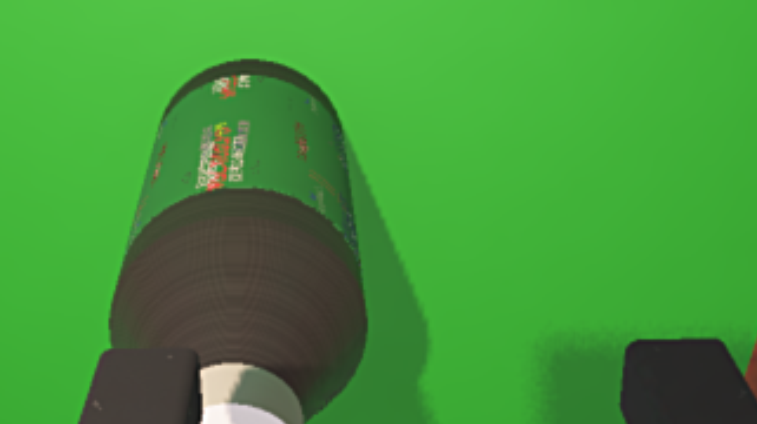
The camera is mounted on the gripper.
left or right from the gripper to the bottle ... left
gap fingertips the spot at <458, 220> ... 226 mm
jaw tips to the bottle forward along the gripper's pointing direction ... 84 mm
